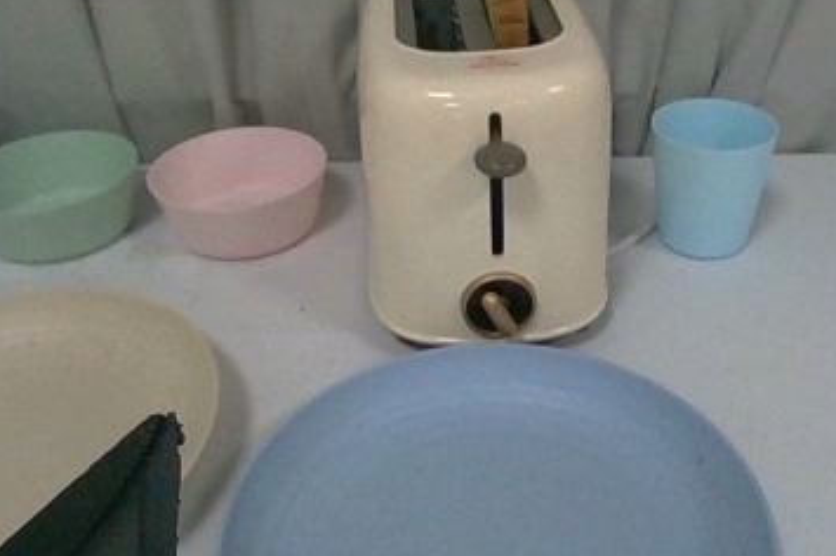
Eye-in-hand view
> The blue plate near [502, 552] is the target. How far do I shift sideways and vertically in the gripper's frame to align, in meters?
right by 0.014m and down by 0.257m
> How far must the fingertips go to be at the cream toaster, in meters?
approximately 0.352m
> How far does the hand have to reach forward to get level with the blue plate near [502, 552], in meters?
approximately 0.197m
